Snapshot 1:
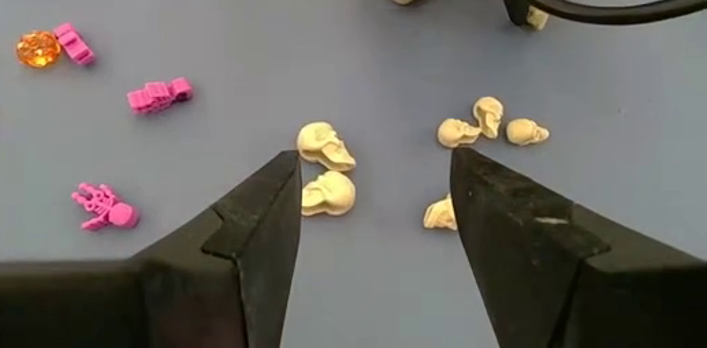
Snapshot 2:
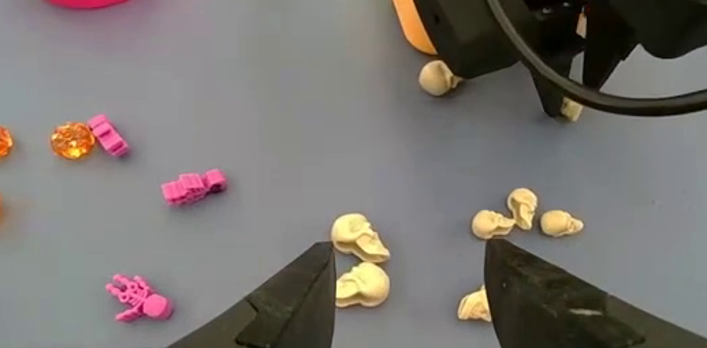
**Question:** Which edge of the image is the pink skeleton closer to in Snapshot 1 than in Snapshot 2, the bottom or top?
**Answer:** Top.

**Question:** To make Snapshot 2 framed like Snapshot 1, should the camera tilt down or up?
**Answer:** Down.

